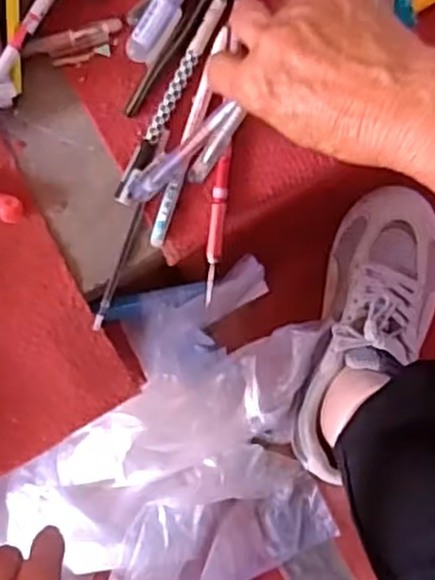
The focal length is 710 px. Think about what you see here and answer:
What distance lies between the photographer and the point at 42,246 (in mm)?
436

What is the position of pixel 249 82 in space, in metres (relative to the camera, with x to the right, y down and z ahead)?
(0.014, -0.094, 0.330)

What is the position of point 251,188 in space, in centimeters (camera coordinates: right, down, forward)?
(2.1, -6.2, 44.2)

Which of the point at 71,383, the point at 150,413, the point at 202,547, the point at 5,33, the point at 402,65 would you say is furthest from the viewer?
the point at 202,547

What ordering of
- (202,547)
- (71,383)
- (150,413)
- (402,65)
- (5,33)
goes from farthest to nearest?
(202,547) → (150,413) → (71,383) → (5,33) → (402,65)

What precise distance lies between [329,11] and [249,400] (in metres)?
0.324

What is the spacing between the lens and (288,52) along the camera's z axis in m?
0.319

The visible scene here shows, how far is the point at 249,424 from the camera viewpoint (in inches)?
22.28

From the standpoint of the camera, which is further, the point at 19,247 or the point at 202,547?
the point at 202,547

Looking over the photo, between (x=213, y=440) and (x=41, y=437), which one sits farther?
(x=213, y=440)

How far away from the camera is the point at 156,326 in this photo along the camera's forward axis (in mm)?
566

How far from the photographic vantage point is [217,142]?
15.81 inches

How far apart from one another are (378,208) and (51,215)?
0.274 m

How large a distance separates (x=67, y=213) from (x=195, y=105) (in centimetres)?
10.2

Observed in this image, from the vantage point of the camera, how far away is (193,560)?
606mm

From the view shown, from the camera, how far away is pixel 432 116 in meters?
0.301

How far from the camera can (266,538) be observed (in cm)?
62.3

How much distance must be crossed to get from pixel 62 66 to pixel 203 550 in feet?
1.350

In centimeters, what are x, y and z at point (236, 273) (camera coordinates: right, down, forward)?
(1.6, -1.2, 59.8)

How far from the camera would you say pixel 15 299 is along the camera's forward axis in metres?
0.441

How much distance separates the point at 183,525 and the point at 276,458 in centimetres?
9.7

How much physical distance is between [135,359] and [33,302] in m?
0.131

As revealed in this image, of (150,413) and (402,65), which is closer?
(402,65)
